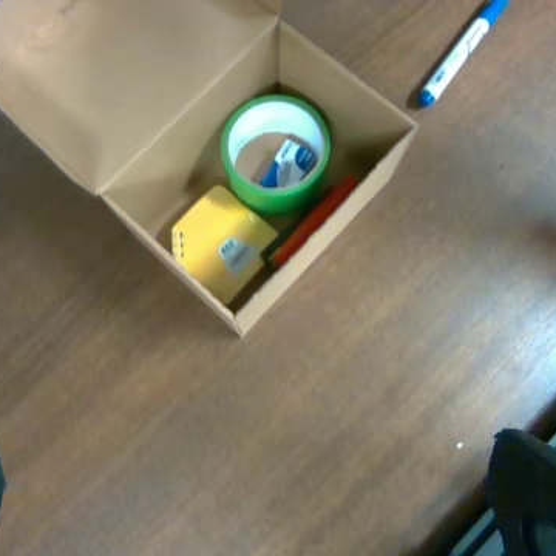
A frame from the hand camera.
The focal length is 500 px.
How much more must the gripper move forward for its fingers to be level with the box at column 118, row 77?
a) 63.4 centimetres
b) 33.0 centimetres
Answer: b) 33.0 centimetres
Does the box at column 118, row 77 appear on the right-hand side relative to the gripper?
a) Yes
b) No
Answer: b) No
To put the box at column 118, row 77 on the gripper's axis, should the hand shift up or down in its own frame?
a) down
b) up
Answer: b) up
